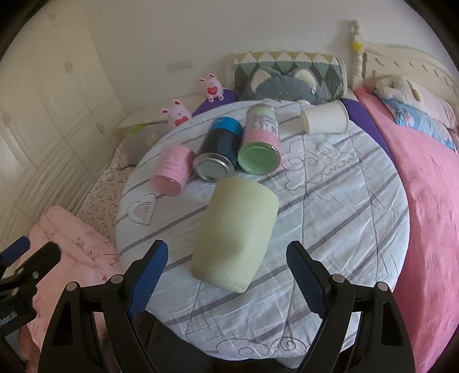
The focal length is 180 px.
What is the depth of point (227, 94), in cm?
89.1
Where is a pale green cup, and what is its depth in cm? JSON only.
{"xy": [234, 234], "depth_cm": 15.5}
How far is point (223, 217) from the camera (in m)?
0.164
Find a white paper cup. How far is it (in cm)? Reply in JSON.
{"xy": [326, 118], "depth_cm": 27.5}
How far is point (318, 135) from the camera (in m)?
0.310
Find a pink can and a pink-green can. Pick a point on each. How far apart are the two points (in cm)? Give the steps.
Pink can: pixel (172, 169), depth: about 25.5 cm
Pink-green can: pixel (261, 143), depth: about 23.6 cm
Difference across the image: about 13.4 cm
Depth difference = 25.5 - 23.6 = 1.9 cm
Total distance = sqrt(difference across the image^2 + depth difference^2) = sqrt(13.4^2 + 1.9^2) = 13.5 cm
